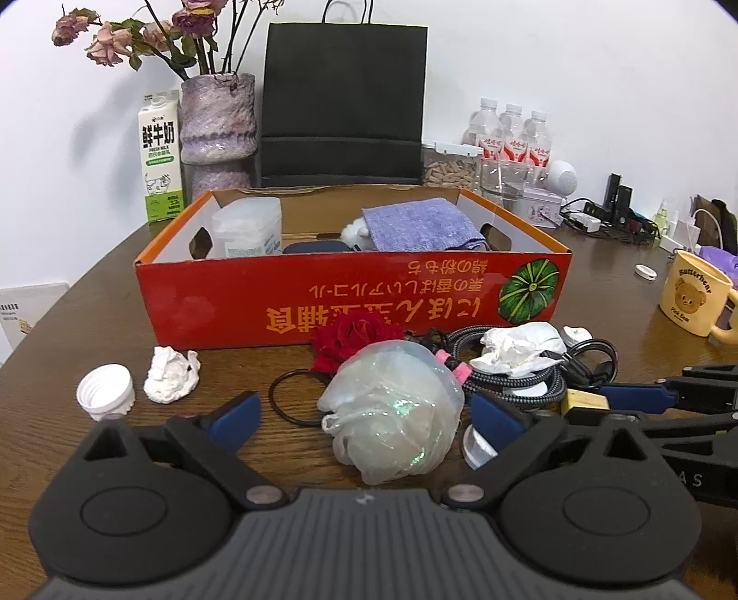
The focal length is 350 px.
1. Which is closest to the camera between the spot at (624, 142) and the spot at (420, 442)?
the spot at (420, 442)
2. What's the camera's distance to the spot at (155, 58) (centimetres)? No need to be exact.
44 centimetres
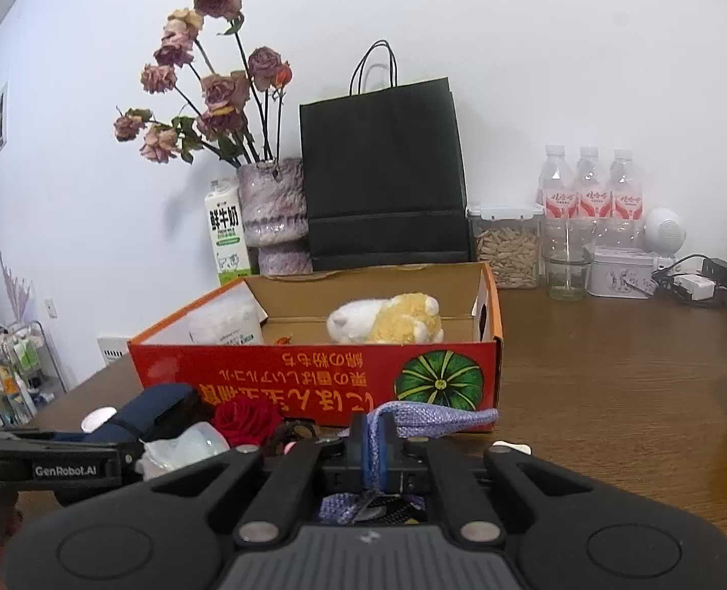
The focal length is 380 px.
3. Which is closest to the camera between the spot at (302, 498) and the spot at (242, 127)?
the spot at (302, 498)
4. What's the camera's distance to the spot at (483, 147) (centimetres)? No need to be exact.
59 centimetres
